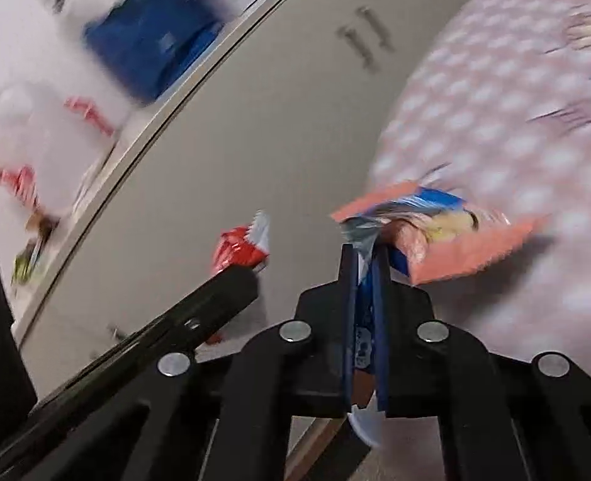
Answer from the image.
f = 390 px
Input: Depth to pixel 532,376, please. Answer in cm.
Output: 6.6 cm
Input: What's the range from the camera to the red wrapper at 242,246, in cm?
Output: 18.2 cm
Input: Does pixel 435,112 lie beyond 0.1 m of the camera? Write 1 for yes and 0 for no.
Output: 1
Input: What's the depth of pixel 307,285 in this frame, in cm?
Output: 79.9 cm
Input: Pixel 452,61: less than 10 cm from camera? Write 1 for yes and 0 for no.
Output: 0
